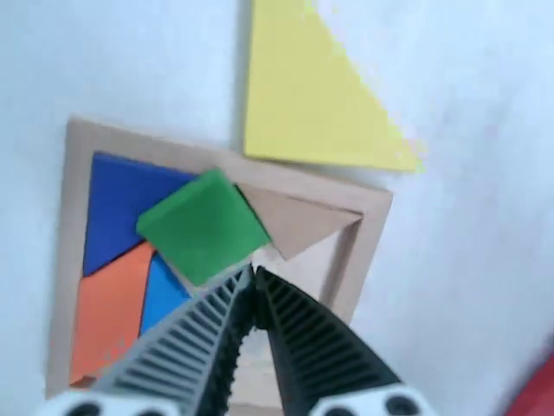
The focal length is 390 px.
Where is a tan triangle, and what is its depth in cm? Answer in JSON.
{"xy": [297, 224], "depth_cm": 14.5}
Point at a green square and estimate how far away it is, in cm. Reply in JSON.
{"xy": [204, 229], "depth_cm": 14.1}
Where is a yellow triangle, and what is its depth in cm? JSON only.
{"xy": [312, 112], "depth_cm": 13.4}
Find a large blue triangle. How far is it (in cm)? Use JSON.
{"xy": [127, 186], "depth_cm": 13.9}
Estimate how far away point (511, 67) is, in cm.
13.6
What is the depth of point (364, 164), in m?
0.140
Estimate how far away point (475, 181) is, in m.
0.149
